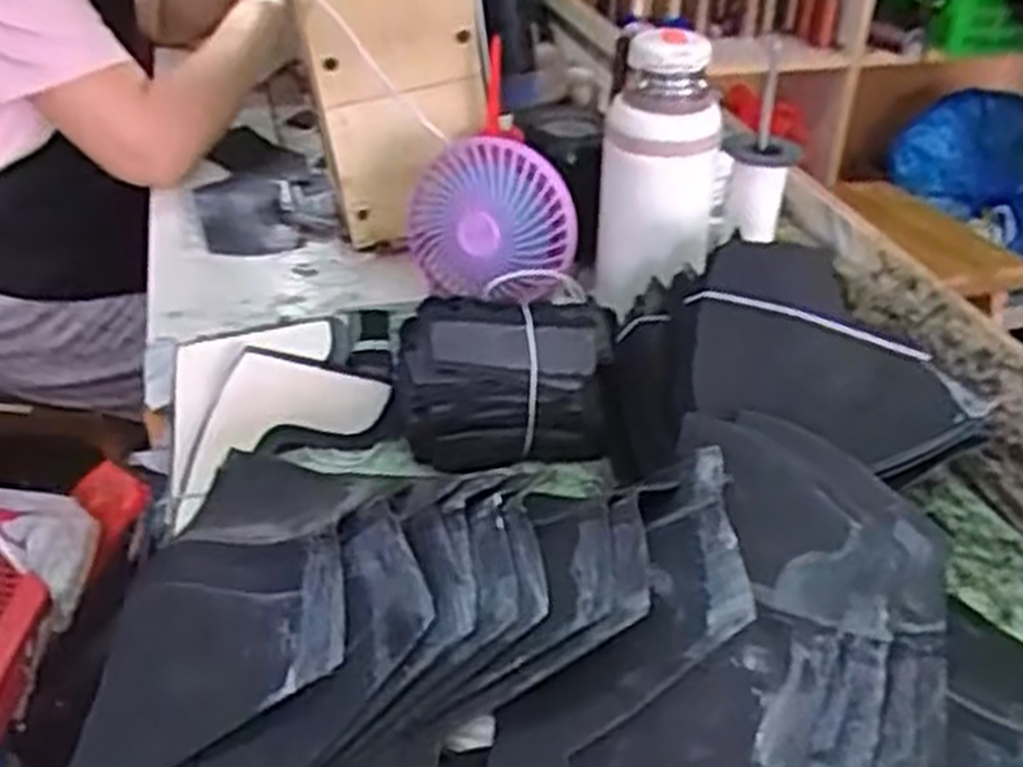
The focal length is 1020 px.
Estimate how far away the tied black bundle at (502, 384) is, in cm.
70.0
